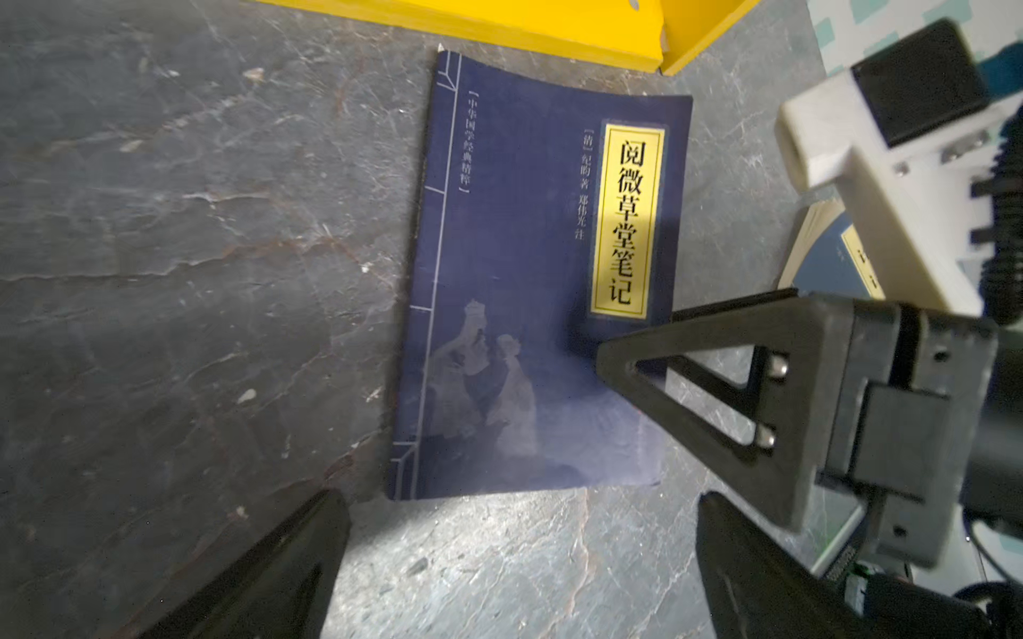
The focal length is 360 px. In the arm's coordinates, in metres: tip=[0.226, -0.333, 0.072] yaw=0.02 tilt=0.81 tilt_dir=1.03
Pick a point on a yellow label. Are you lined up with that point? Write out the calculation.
Yellow label: at (634, 145)
Where the gripper would land if lowered vertically: (443, 469)
Error right in the picture ≈ 0.084 m
Error up in the picture ≈ 0.143 m
Picture right, in the arm's axes = (cos(yaw), sin(yaw)) = (cos(0.02), sin(0.02)) = (1.000, 0.020)
Picture up, in the arm's axes = (-sin(yaw), cos(yaw)) = (-0.020, 1.000)
Move = error right × picture right + error up × picture up = 0.084 × (1.000, 0.020) + 0.143 × (-0.020, 1.000) = (0.081, 0.145) m
Target = tip + move = (0.226, -0.333) + (0.081, 0.145) = (0.307, -0.188) m
Distance to move = √(0.081² + 0.145²) = 0.166 m
Lined up (within 0.02 m)? 0.166 ≥ 0.02, so no
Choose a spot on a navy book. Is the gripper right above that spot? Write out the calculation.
Navy book: at (555, 167)
Where the gripper would land if lowered vertically: (443, 469)
Error right in the picture ≈ 0.049 m
Error up in the picture ≈ 0.131 m
Picture right, in the arm's axes = (cos(yaw), sin(yaw)) = (cos(0.02), sin(0.02)) = (1.000, 0.020)
Picture up, in the arm's axes = (-sin(yaw), cos(yaw)) = (-0.020, 1.000)
Move = error right × picture right + error up × picture up = 0.049 × (1.000, 0.020) + 0.131 × (-0.020, 1.000) = (0.046, 0.132) m
Target = tip + move = (0.226, -0.333) + (0.046, 0.132) = (0.272, -0.201) m
Distance to move = √(0.046² + 0.132²) = 0.140 m
Lined up (within 0.02 m)? 0.140 ≥ 0.02, so no
